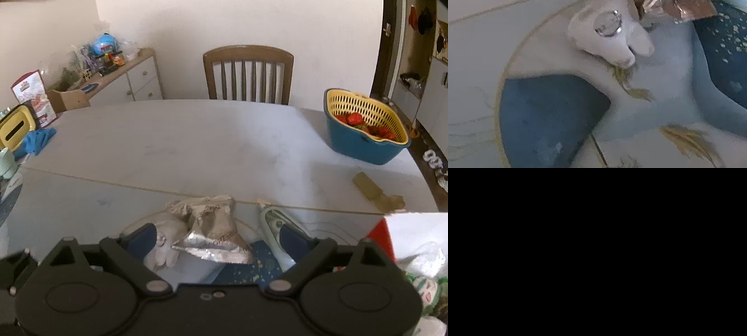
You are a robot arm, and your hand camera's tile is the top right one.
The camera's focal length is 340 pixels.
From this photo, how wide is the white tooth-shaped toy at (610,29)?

4.5 centimetres.

